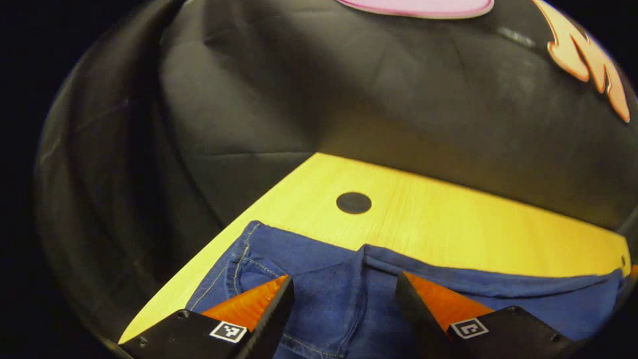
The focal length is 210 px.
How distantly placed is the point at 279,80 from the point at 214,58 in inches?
7.45

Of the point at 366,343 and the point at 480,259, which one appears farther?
the point at 480,259

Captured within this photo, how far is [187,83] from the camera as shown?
391 mm

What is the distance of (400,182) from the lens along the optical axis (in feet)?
1.09

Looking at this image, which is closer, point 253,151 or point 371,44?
point 371,44

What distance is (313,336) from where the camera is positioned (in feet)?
0.43

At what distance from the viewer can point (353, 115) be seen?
32.9cm

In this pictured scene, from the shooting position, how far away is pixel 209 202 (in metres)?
0.57

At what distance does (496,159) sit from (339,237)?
29.0 cm

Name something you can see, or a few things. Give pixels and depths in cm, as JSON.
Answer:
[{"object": "pale wooden table", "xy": [450, 215], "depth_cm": 25.5}]

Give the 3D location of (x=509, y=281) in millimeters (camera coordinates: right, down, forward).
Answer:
(213, 129, 136)

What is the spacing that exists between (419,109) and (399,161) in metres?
0.11

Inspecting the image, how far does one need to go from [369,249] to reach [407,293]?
0.324 feet

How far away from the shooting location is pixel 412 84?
0.26 metres

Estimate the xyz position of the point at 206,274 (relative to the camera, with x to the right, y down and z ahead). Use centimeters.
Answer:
(-13.3, 11.8, 19.4)

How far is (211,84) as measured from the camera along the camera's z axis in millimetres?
379

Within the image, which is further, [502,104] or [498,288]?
[502,104]

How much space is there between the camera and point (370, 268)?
190 millimetres
